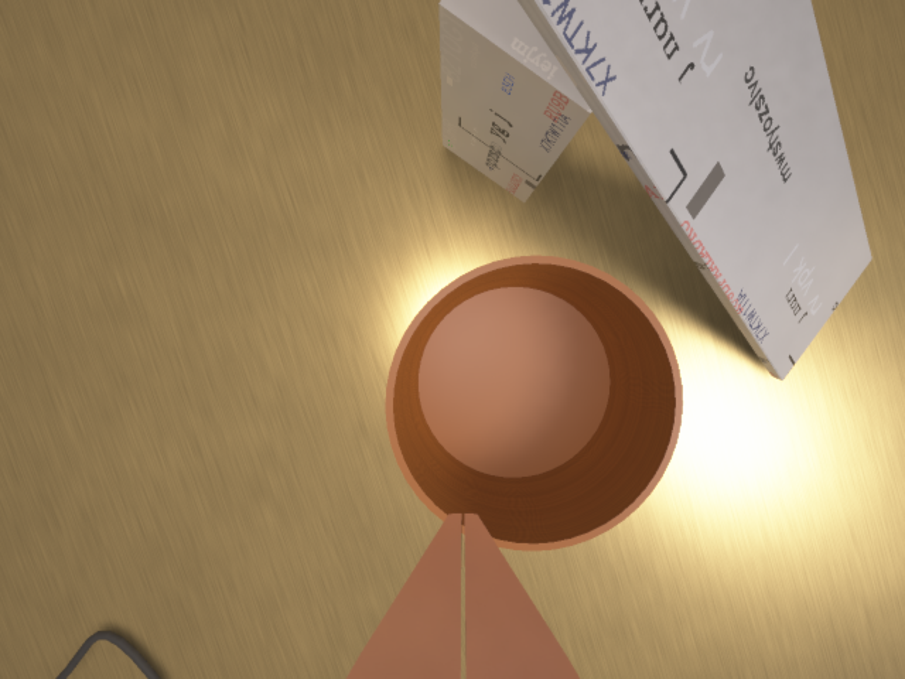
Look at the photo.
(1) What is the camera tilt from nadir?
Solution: approx. 4 deg
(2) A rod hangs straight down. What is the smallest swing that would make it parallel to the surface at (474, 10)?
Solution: approx. 90 deg
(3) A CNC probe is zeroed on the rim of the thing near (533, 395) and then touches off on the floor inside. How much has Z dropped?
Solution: approx. 2.3 inches
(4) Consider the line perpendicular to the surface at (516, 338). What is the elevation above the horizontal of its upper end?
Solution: approx. 90 deg
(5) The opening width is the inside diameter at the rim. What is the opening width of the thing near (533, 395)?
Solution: approx. 4.5 inches
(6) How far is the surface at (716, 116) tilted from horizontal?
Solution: approx. 36 deg
